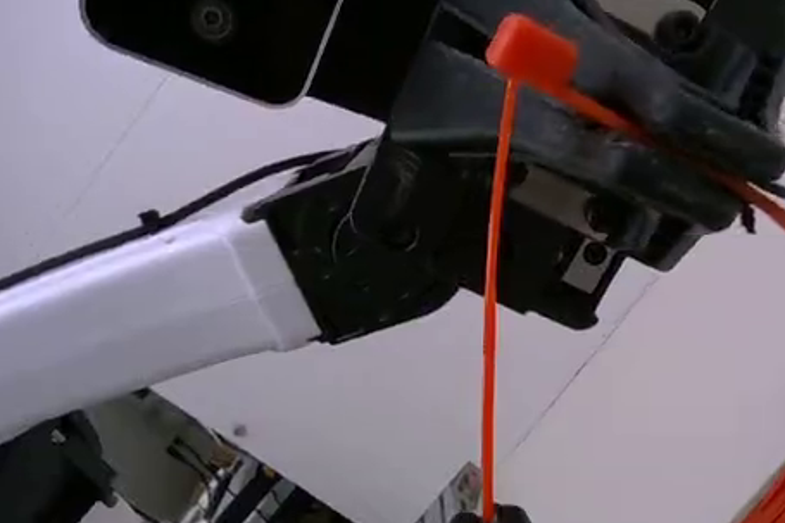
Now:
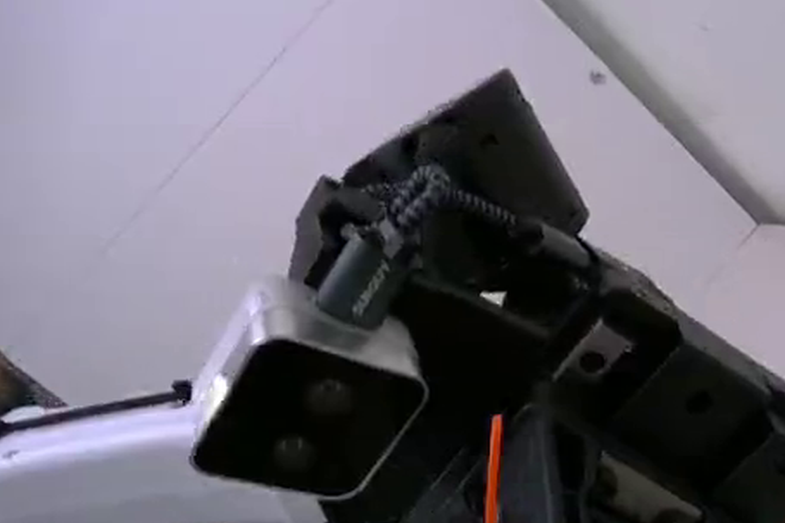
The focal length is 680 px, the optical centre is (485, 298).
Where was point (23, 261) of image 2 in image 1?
[12, 191]
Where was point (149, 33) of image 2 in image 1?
out of view
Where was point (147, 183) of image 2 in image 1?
[132, 99]
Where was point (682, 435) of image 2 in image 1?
moved
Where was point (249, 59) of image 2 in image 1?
out of view
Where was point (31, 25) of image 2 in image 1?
out of view
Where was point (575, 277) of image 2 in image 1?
moved
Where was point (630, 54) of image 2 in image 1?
out of view
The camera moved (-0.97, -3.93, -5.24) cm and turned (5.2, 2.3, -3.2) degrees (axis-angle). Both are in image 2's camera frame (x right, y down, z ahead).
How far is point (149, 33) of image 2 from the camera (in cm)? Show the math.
Same point in image 1: out of view, so can't triangulate
Depth: about 77.8 cm
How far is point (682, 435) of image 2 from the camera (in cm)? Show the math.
Same point in image 1: it moved, so can't triangulate
Depth: about 15.6 cm
